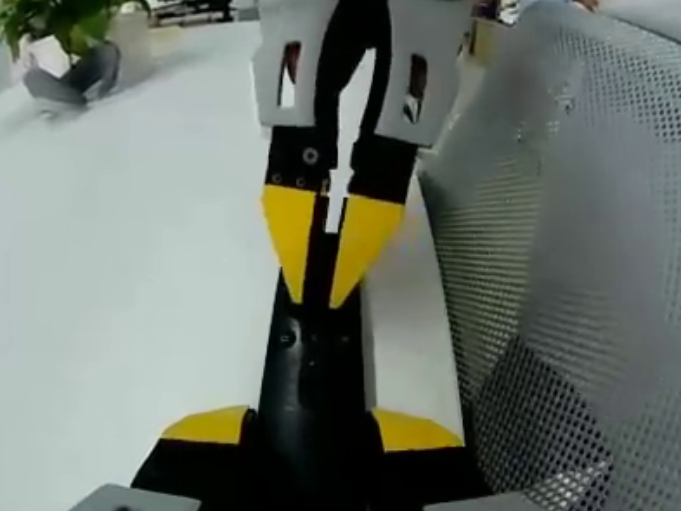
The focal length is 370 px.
Between point 120,77 and point 283,369, which is nearer the lens? point 283,369
Tell me the distance between the camera and point 475,260. In centimeters, please. Just the number. 18.9
Am I right that point 149,97 is closer to the camera than point 142,286, or not? Return a boolean. false
What is the depth value of point 75,51? In centimeters, please. Just the number. 40.6
